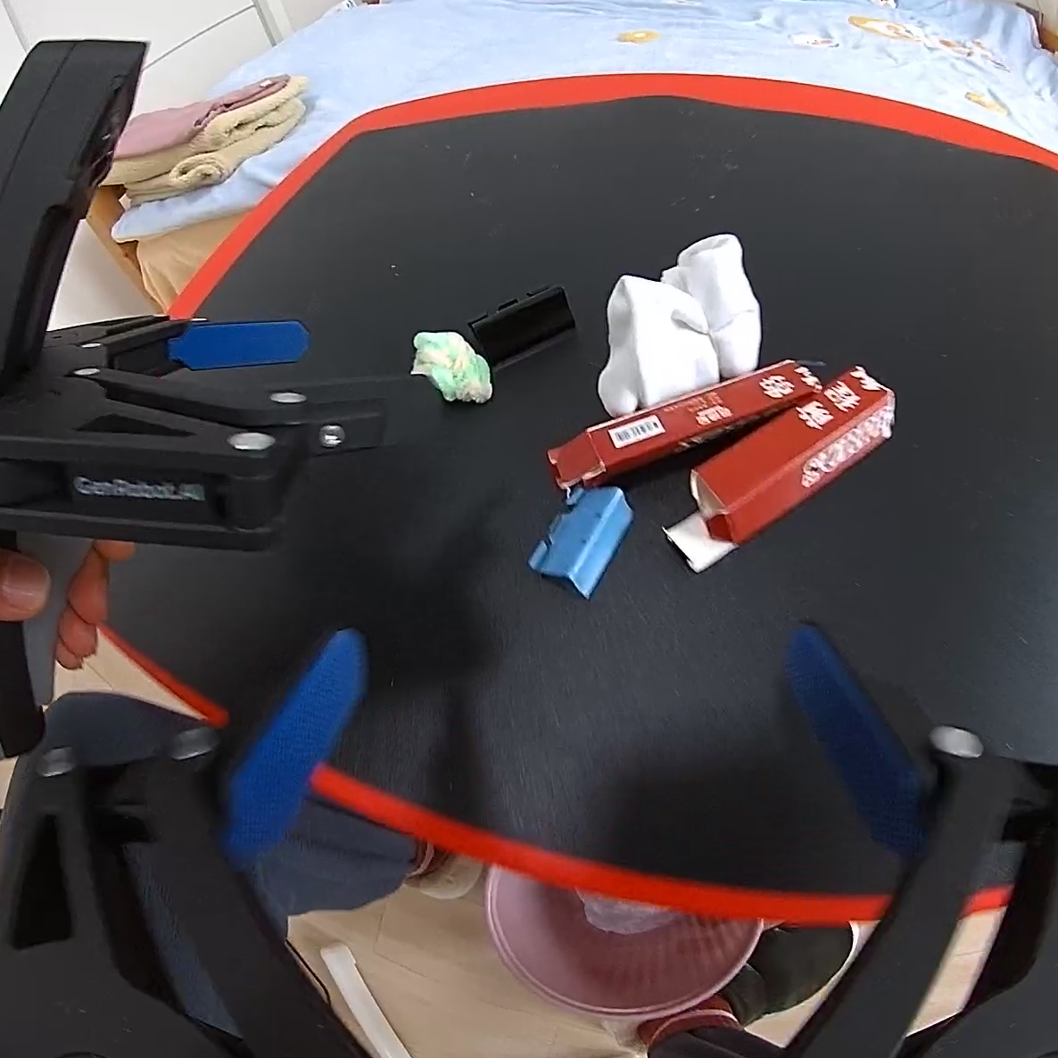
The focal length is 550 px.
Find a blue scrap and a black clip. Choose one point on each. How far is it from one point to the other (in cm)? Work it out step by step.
Blue scrap: pixel (582, 540), depth ~ 16.0 cm
Black clip: pixel (527, 322), depth ~ 21.5 cm
Difference across the image ~ 8.3 cm
Depth difference = 21.5 - 16.0 = 5.5 cm
Straight-line distance = sqrt(difference across the image**2 + depth difference**2) = sqrt(8.3**2 + 5.5**2) = 10.0 cm
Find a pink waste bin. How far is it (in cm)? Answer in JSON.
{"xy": [616, 946], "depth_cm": 39.6}
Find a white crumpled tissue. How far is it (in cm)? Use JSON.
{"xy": [681, 319], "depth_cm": 17.2}
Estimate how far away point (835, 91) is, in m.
0.330
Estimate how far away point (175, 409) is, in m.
0.097
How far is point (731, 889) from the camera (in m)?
0.113
